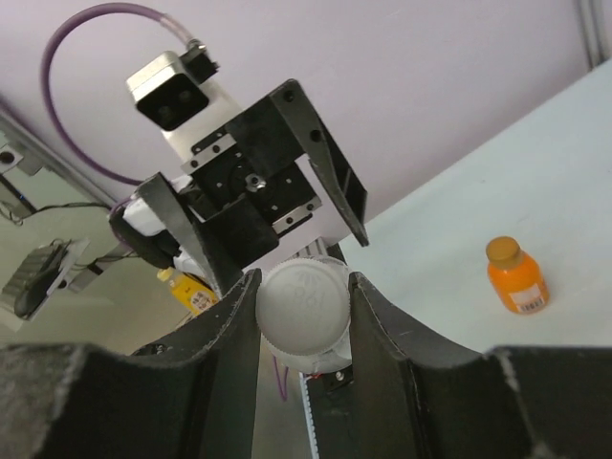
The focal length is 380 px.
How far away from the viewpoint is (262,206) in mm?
306

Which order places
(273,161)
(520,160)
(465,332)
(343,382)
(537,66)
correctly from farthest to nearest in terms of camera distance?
1. (537,66)
2. (520,160)
3. (343,382)
4. (465,332)
5. (273,161)

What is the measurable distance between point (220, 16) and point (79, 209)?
1.572 ft

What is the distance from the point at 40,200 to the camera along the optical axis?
2.462ft

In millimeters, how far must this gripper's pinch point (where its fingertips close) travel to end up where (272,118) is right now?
162

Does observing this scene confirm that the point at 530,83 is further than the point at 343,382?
Yes

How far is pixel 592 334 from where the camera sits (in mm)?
457

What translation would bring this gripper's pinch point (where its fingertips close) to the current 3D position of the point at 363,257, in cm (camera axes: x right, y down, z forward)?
(11.6, 3.9, 65.7)

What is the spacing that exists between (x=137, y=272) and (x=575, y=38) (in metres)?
1.106

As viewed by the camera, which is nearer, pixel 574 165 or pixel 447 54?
pixel 574 165

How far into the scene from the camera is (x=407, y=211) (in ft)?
2.666

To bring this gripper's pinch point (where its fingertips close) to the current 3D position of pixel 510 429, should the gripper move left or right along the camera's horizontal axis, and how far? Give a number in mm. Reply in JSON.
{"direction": "right", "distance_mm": 20}

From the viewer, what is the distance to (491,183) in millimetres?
720

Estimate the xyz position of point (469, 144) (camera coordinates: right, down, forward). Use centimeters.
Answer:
(36.8, -20.2, 86.3)

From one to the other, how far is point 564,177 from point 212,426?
2.400ft

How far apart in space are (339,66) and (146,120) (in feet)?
1.277

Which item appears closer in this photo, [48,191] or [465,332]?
[465,332]

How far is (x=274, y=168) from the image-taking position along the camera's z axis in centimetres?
28.5

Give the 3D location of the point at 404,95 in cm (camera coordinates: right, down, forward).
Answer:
(19.9, -28.7, 78.2)

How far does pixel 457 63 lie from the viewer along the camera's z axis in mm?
762

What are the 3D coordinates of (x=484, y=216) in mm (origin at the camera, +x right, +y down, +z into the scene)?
(317, -28, 677)

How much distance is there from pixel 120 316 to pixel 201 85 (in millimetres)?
916

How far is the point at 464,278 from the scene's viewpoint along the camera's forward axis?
620 mm

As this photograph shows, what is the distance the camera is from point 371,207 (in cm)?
92.1

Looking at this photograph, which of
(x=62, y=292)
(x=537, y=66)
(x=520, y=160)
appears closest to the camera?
(x=520, y=160)

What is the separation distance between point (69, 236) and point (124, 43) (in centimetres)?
42.9

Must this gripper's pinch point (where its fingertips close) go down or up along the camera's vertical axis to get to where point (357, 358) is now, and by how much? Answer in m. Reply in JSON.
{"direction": "down", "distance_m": 0.022}
